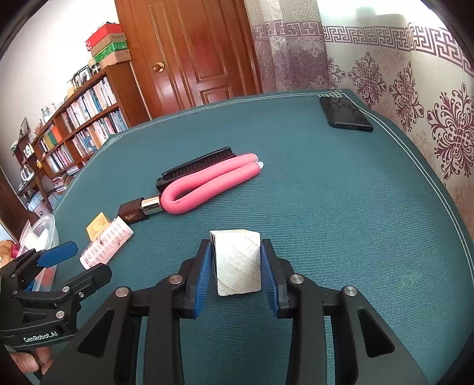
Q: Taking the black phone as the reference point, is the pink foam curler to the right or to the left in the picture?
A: left
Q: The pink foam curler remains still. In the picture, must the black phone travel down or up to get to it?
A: down
